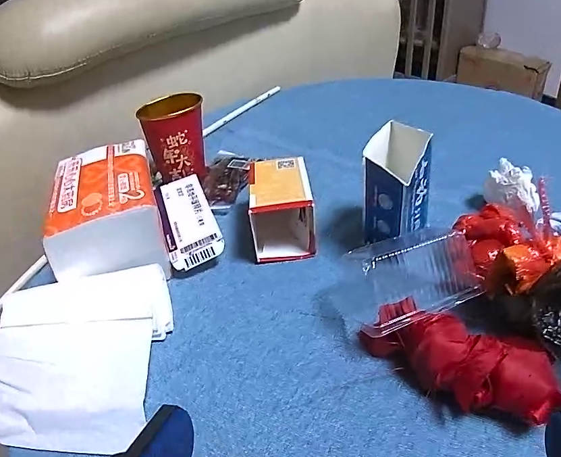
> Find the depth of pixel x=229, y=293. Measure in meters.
roughly 0.304 m
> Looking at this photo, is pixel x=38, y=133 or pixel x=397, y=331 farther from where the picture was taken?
pixel x=38, y=133
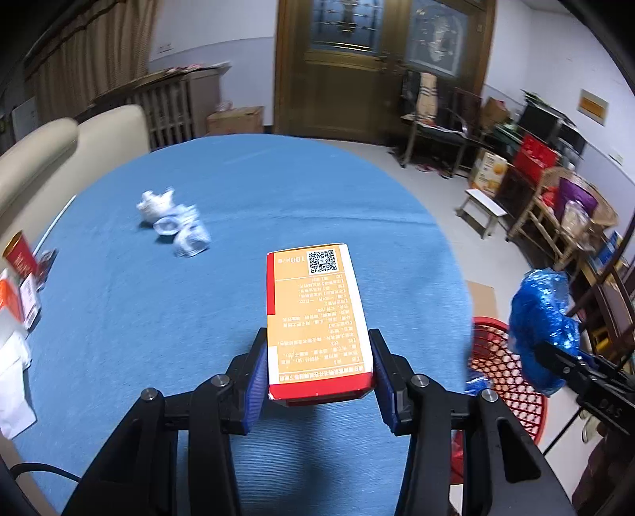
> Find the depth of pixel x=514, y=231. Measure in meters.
roughly 1.348 m
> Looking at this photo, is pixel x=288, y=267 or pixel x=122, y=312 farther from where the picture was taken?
pixel x=122, y=312
